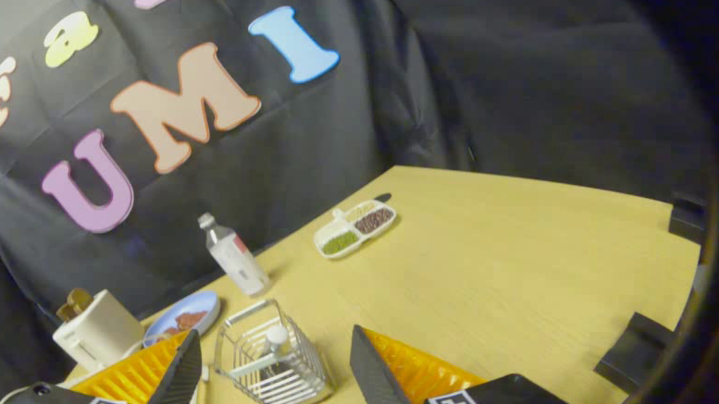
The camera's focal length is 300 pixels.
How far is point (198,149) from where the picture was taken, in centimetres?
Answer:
72.7 cm.
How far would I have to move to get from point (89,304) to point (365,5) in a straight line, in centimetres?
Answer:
Approximately 115.1 cm.
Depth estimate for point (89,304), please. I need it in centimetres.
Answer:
The camera is 40.5 cm from point (89,304).
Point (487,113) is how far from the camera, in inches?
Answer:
Looks like 30.8 in.
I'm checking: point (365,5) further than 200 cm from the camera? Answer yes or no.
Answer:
no
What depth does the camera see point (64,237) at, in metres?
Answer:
Looks like 0.597 m.
